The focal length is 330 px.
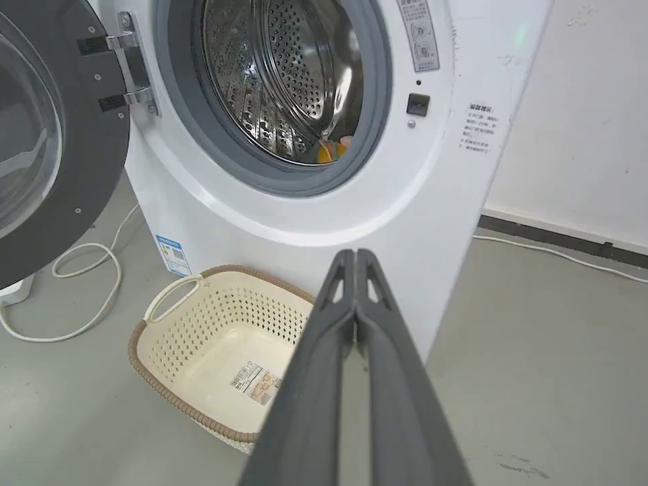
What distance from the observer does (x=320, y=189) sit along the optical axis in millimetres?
483

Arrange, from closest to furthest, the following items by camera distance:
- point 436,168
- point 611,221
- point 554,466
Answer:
point 436,168 < point 554,466 < point 611,221

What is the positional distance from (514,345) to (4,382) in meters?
0.998

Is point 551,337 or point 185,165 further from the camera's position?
point 551,337

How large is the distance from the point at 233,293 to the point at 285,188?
0.872 feet

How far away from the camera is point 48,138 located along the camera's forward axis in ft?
1.377

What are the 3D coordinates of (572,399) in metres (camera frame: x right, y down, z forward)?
(0.460, 0.292, 0.574)

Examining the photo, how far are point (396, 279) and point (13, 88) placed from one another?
1.724 feet

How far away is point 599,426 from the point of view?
53.3cm

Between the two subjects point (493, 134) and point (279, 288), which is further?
point (279, 288)

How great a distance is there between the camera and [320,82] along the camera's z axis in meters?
0.778

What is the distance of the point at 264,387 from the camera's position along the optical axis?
23.88 inches

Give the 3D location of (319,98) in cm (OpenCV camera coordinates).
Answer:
(-1.1, -35.0, 80.0)

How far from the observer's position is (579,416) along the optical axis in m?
0.549

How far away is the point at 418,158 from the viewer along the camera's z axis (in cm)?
39.0

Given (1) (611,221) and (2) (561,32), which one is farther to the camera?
(1) (611,221)

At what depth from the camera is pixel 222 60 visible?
546mm

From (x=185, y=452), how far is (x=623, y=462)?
28.06 inches

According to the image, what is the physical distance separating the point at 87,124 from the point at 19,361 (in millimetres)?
521

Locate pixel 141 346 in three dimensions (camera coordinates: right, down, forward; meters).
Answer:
(-0.282, 0.160, 0.528)

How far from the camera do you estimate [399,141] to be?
390 millimetres

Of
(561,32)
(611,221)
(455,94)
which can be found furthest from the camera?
(611,221)

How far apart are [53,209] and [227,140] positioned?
0.259 m
